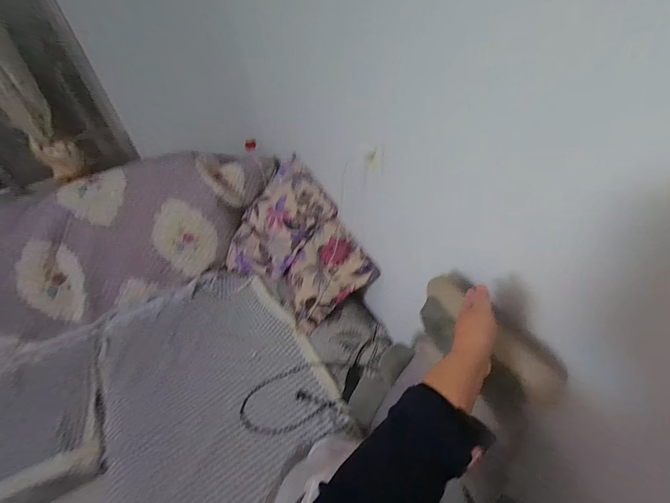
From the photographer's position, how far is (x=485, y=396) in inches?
30.77

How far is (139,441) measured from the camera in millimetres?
1245

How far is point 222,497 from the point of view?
105.1 cm

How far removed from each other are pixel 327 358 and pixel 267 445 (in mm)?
354

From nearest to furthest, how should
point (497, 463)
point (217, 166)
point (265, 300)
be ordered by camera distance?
point (497, 463)
point (265, 300)
point (217, 166)

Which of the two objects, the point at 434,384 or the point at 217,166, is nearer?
the point at 434,384

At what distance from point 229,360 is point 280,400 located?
346 mm

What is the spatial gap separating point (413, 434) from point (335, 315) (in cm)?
97.8

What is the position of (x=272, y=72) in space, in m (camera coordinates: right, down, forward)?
(-0.336, -0.969, 1.765)

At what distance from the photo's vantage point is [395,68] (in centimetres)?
93.4

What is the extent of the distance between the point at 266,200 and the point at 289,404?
0.874 meters

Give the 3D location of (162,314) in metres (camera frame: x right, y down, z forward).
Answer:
(-0.940, 0.345, 1.775)

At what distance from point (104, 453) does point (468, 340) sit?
147.5 cm

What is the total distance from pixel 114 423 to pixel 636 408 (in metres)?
1.588

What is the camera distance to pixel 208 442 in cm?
117.1

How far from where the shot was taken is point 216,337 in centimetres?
154.5

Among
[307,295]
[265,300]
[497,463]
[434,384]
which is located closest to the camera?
[434,384]

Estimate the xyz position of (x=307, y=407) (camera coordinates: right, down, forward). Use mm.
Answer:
(-101, 564, 1182)

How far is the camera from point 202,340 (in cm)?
154.3

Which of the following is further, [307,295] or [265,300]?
[265,300]

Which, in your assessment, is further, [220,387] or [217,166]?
[217,166]

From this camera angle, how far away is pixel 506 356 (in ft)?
1.940

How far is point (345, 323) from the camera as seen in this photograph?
133.4cm
